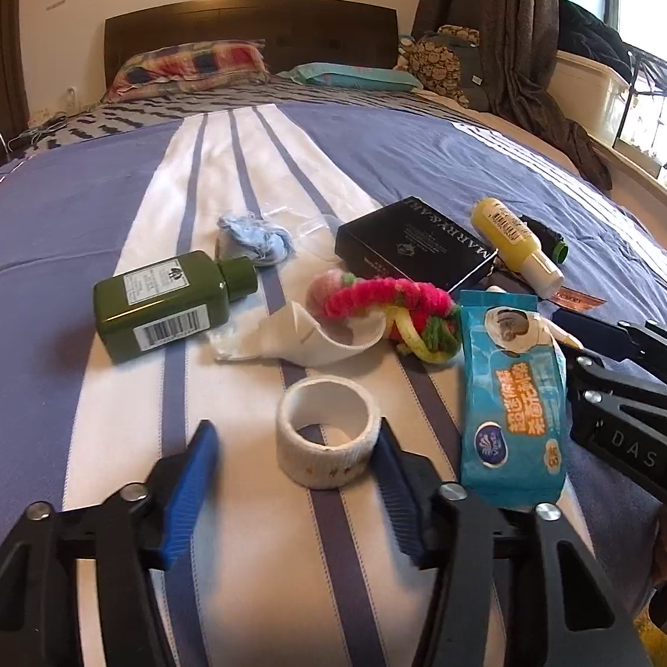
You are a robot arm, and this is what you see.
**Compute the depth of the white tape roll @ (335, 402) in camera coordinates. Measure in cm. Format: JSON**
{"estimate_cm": 11.7}

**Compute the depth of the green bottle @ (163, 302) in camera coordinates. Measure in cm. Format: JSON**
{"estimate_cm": 14.0}

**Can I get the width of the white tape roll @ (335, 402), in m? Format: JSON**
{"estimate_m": 0.031}

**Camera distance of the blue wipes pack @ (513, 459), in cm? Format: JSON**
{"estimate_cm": 9.2}

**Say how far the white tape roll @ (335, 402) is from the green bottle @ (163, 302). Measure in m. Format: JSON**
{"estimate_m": 0.084}

